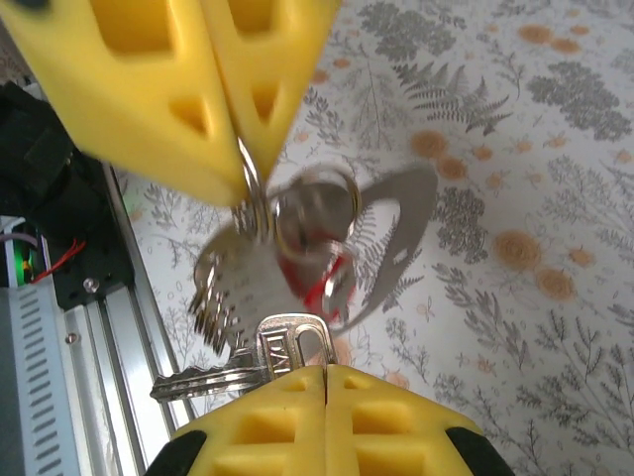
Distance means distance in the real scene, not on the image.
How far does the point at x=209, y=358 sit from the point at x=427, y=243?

Somewhere around 219 millimeters.

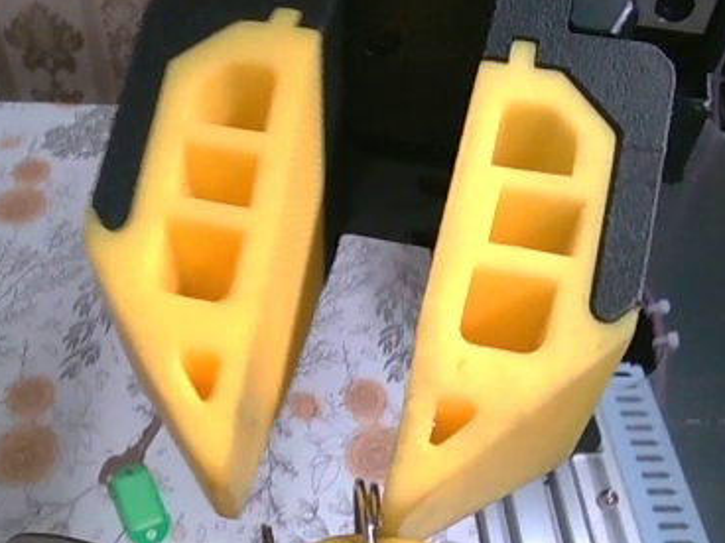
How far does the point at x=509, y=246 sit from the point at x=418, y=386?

Somewhere around 21 millimeters.

